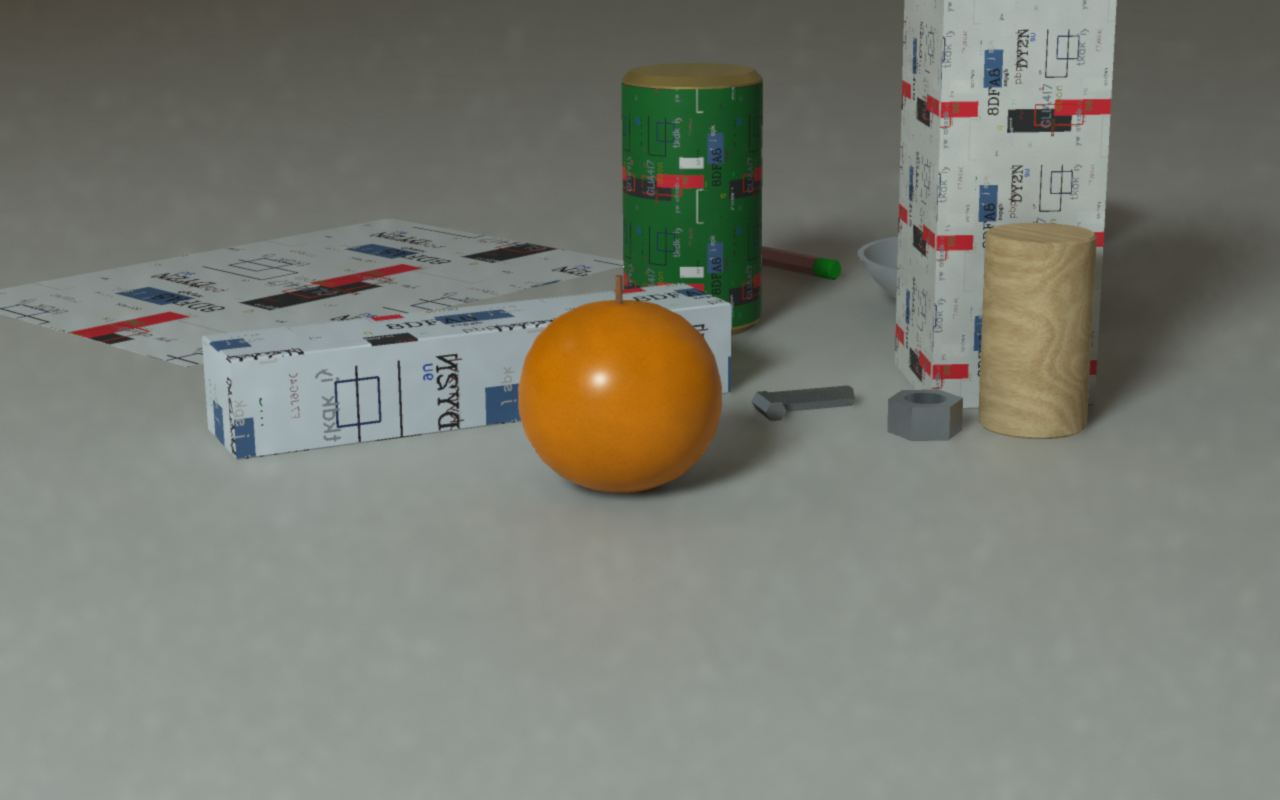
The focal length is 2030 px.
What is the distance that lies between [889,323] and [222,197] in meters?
0.540

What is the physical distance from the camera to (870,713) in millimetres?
546

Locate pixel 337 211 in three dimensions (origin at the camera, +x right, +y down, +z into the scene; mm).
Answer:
(-191, -119, 1280)

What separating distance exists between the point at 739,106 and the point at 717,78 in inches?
0.66

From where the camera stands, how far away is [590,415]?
69.5cm

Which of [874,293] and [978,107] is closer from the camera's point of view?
[978,107]

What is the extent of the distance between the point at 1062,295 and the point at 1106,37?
0.106 m

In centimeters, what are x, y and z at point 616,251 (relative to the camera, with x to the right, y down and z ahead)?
(-1.3, -8.4, 115.0)

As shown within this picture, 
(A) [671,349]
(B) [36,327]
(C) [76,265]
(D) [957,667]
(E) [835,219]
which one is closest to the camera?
(D) [957,667]

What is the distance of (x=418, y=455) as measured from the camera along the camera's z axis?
2.545ft

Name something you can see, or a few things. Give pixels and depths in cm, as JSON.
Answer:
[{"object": "nut", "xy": [925, 415], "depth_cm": 78.6}, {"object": "hex key", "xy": [801, 400], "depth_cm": 82.9}]

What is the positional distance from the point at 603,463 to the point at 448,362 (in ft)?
0.396

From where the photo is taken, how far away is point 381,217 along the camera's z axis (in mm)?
1258

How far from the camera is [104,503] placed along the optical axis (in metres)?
0.723

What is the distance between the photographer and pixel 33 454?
2.563 feet

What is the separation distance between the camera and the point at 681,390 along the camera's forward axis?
0.700m

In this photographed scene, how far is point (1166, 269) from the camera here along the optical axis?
1.091 metres

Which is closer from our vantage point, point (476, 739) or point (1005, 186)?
point (476, 739)
